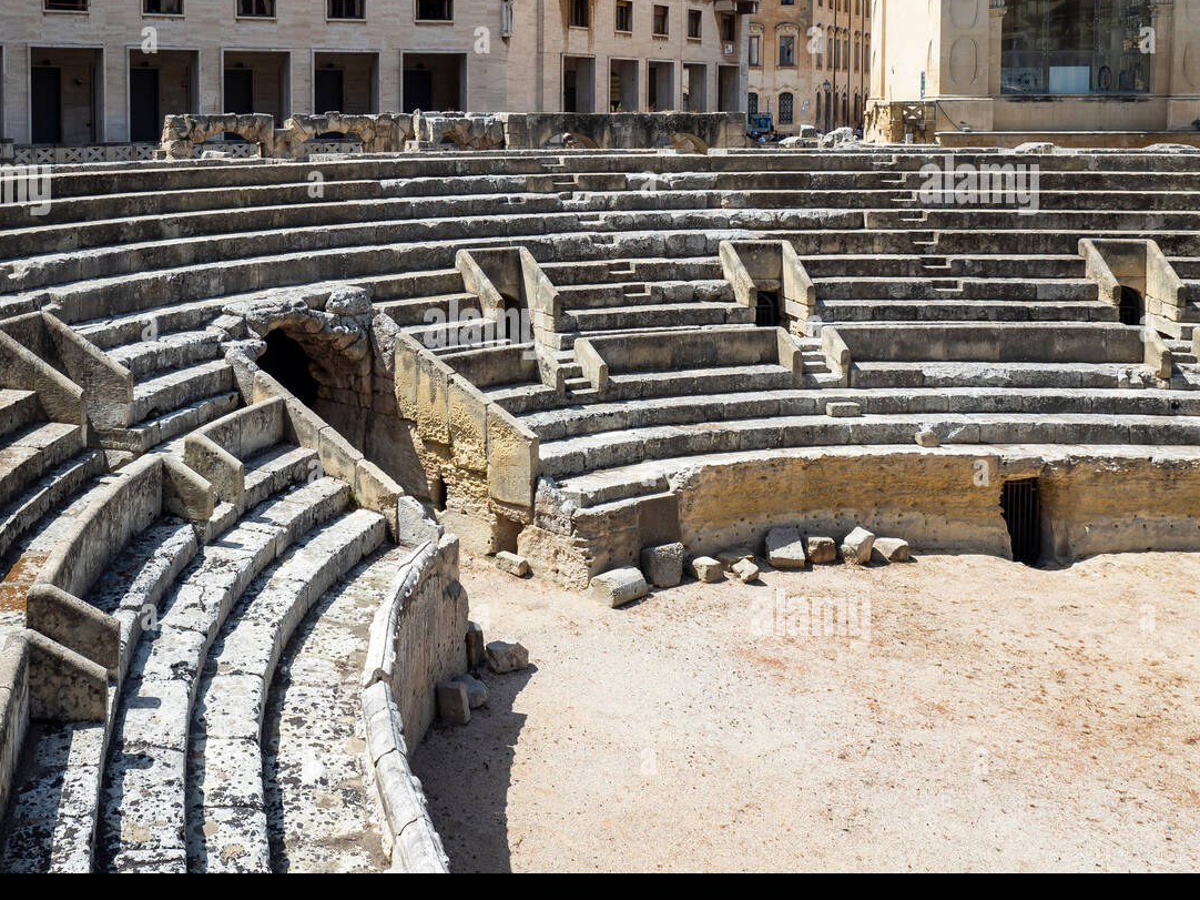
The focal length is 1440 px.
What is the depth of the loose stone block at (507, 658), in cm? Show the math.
Opposite edges: (486, 657), (528, 657)
Physical size ≈ 36.6 cm
Size in the image = 528 − 486 = 42 px
Distance from the camera = focal length × physical size ÷ size in the image = 1440 × 36.6 ÷ 42 = 1254.9 cm
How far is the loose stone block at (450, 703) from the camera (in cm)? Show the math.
Opposite edges: (453, 680), (453, 726)
Physical size ≈ 35.6 cm
Size in the image = 726 − 680 = 46 px
Distance from the camera = focal length × physical size ÷ size in the image = 1440 × 35.6 ÷ 46 = 1114.4 cm
